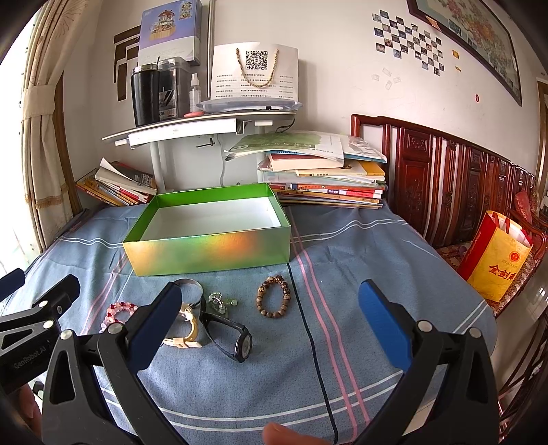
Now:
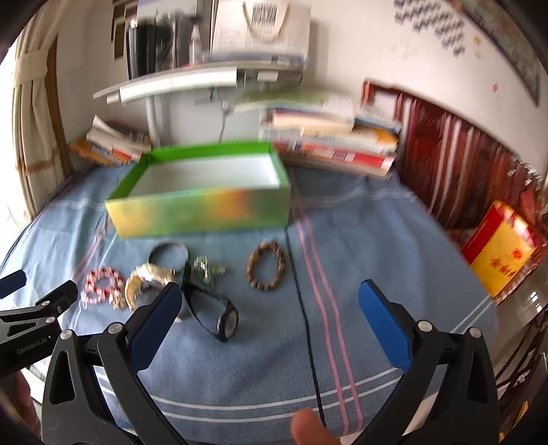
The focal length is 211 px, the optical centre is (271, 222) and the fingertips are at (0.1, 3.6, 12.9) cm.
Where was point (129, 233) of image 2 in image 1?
[145, 272]
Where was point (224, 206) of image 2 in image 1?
[231, 245]
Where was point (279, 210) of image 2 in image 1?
[281, 246]
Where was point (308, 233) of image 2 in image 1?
[308, 266]
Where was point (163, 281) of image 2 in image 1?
[183, 313]
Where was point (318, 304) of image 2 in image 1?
[321, 326]
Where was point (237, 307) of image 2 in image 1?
[250, 332]
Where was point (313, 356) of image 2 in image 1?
[320, 369]
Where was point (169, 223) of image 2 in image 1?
[181, 262]
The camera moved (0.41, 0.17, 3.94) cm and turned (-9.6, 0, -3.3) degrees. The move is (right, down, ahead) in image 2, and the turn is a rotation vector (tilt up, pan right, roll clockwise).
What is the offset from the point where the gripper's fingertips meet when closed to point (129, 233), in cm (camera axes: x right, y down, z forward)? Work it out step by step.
Match in image 1: (145, 272)
Lens distortion: too large to triangulate
Depth ≈ 27.8 cm
Right of the camera ≈ -22.3 cm
Down from the camera ≈ 1.8 cm
From the fingertips = (right, down, depth) − fingertips = (-22.3, 1.8, 27.8) − (0.1, 3.6, 12.9) = (-22.4, -1.8, 14.9) cm
Would the fingertips close on that exact spot? no
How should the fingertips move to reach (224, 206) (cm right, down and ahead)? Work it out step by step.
Match in image 1: (231, 245)
Lens distortion: small
With the camera's turn undone = (231, 245) rotated by (9.6, 0, 3.3) degrees = (231, 207)
Shift in x = 231 − 224 = 7 px, too small to triangulate
Depth ≈ 27.8 cm
Right of the camera = (x − centre x) × depth ÷ focal length = (224 − 271) × 27.8 ÷ 211 = -6.2 cm
Down from the camera = (y − centre y) × depth ÷ focal length = (206 − 222) × 27.8 ÷ 211 = -2.1 cm
From the fingertips = (right, down, depth) − fingertips = (-6.2, -2.1, 27.8) − (0.1, 3.6, 12.9) = (-6.3, -5.7, 14.9) cm
Would the fingertips close on that exact spot? no
